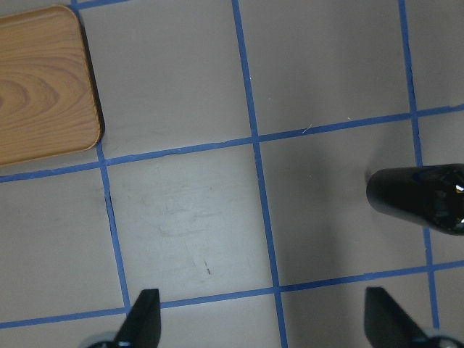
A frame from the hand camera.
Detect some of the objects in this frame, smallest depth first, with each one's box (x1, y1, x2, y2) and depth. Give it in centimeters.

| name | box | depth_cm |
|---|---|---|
| black cylindrical container | [366, 164, 464, 235] | 33.4 |
| brown wooden tray | [0, 6, 103, 166] | 51.8 |

